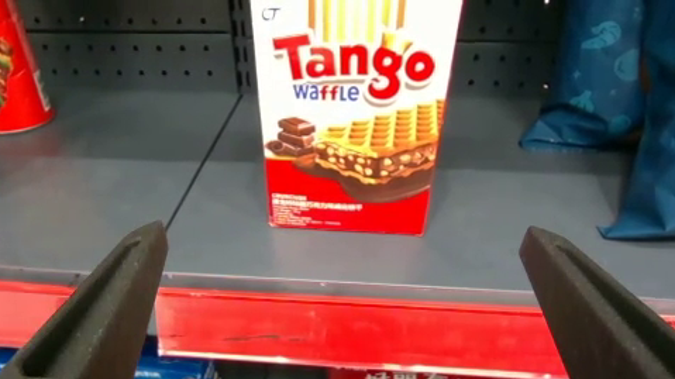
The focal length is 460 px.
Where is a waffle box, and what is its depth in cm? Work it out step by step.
Pixel: (351, 114)
Endpoints: (259, 117), (444, 117)
Apparent size = 444 - 259 = 185 px
Physical size ~ 10.9 cm
Distance from the camera = focal length * physical size / apparent size = 460 * 10.9 / 185 = 27.1 cm
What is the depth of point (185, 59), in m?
0.49
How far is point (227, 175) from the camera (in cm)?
36.4
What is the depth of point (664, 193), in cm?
27.2
